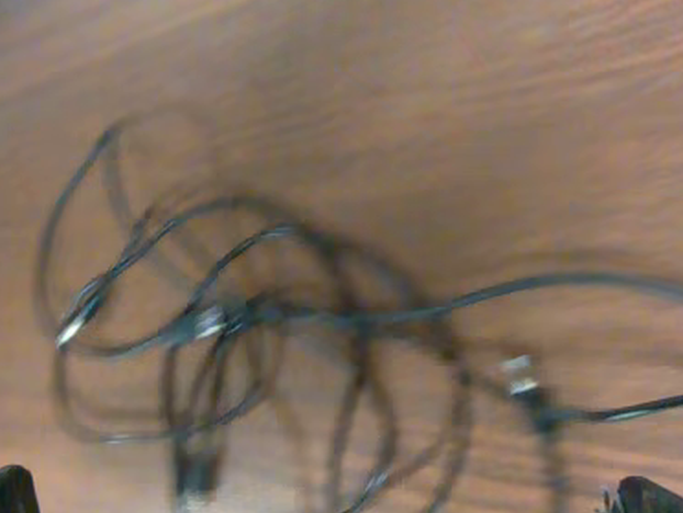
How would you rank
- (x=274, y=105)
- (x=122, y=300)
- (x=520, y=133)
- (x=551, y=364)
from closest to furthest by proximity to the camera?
(x=551, y=364) → (x=520, y=133) → (x=274, y=105) → (x=122, y=300)

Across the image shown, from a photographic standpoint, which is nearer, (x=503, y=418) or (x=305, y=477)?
(x=503, y=418)

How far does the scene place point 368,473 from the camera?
252 millimetres

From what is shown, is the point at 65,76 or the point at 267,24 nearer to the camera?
the point at 267,24

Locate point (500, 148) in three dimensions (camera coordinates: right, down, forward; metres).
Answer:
(0.067, -0.046, 0.256)

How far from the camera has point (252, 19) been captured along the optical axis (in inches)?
14.07

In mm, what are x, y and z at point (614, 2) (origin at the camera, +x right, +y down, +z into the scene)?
(110, -102, 246)

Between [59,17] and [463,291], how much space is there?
414 millimetres

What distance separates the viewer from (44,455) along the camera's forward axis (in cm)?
36.6

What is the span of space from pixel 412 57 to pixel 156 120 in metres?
0.18

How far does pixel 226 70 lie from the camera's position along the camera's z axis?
359 millimetres

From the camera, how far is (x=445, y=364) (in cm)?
24.6

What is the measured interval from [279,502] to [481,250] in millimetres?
147

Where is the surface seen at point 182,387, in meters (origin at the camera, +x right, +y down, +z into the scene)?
(-0.086, 0.071, 0.319)

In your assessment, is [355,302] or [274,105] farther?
[274,105]

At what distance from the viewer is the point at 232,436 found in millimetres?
294

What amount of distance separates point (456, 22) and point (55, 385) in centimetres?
31.9

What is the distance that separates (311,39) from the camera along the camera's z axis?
32.8 cm

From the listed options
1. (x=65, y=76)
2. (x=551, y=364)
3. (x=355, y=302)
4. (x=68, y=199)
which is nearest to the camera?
(x=551, y=364)

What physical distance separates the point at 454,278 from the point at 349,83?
11.9 centimetres

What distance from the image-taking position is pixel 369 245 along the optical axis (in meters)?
0.28

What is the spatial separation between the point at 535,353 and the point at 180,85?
272mm

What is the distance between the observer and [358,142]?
0.971 feet
